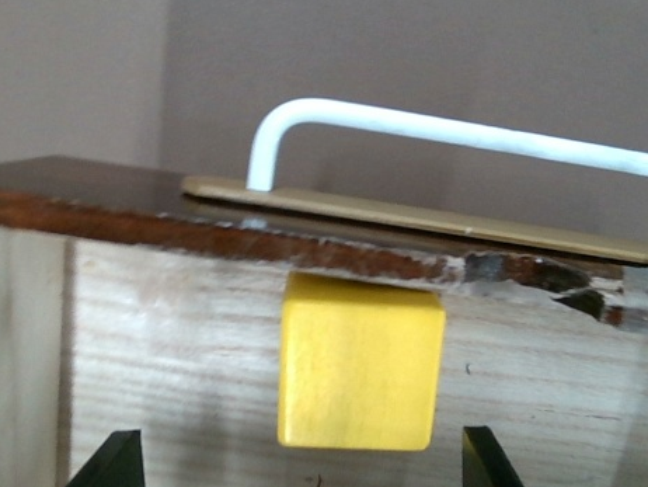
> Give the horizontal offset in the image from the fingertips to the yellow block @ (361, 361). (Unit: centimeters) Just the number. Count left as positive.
-1.7
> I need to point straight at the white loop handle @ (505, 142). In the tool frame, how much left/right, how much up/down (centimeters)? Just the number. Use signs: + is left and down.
-6.1, -8.9
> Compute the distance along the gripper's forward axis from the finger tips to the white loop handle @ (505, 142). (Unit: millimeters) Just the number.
10
